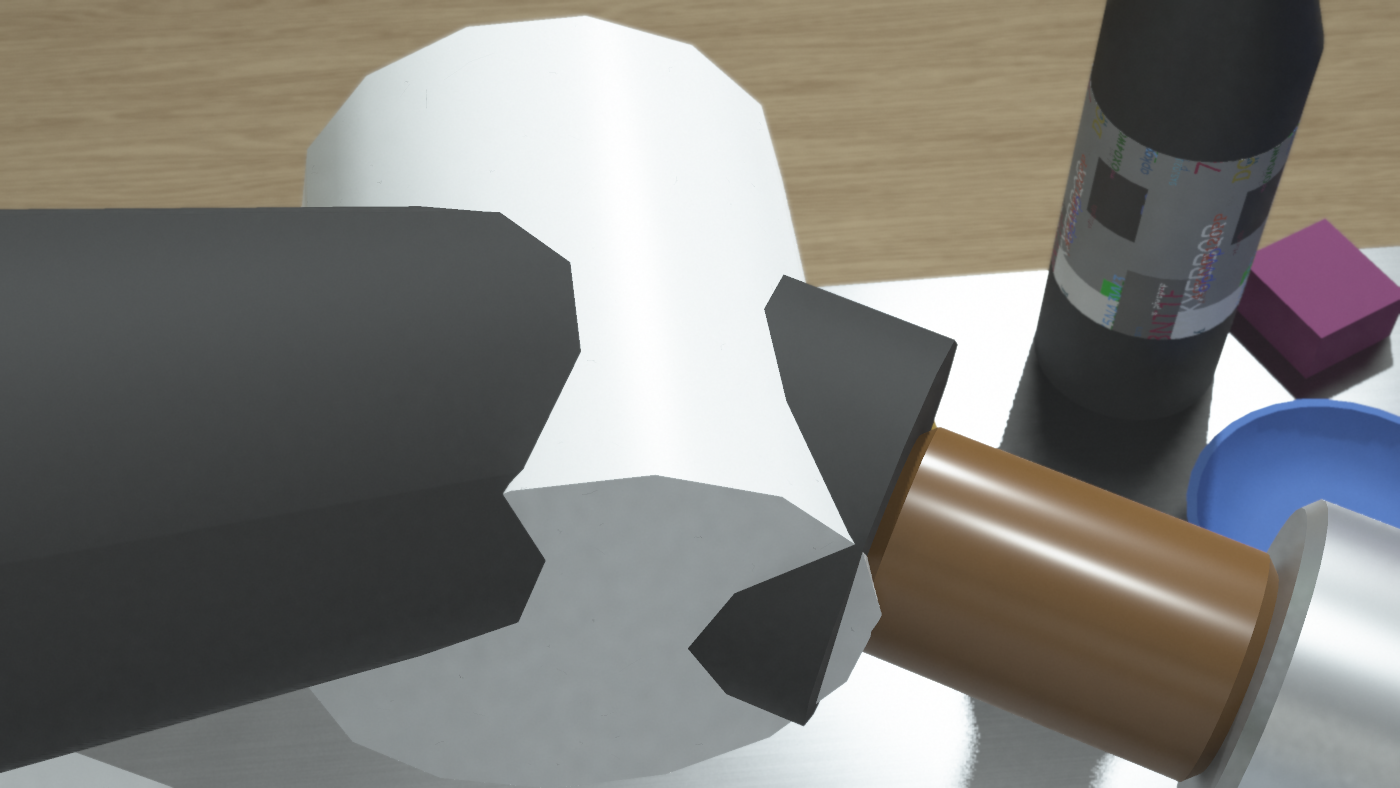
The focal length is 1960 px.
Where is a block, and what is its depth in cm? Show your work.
Position in the image: (1318, 298)
Edges: (1272, 344), (1362, 253)
Span in the image = √((1362 − 1272)² + (344 − 253)²) = 128 px
Actual span ≈ 4.2 cm
Distance = focal length × actual span / span in the image = 1960 × 4.2 / 128 = 64.3 cm
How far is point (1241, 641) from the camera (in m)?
0.362
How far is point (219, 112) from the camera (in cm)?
174.8
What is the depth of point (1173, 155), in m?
0.540
